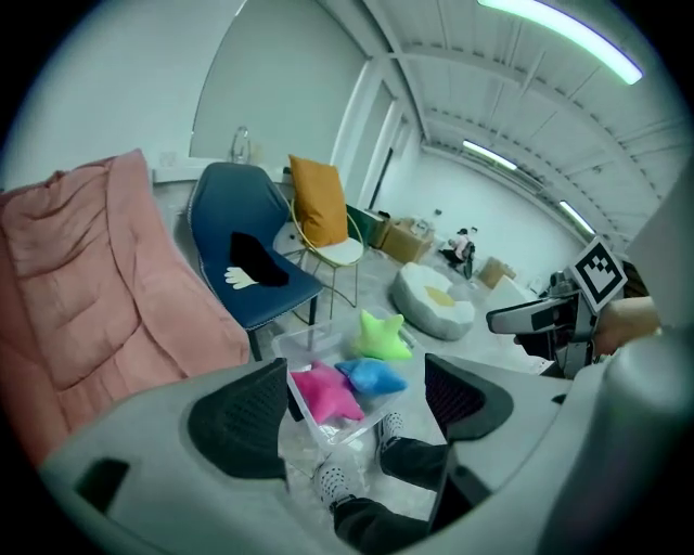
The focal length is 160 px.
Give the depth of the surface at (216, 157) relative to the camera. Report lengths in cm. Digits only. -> 71.5
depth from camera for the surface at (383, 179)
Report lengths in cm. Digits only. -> 318.8
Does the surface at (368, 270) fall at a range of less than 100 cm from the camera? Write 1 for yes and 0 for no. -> 0
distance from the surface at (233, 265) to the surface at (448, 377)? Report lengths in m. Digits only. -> 0.744
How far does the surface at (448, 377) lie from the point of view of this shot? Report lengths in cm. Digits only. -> 5.9
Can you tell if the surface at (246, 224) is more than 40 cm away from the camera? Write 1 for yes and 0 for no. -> 1
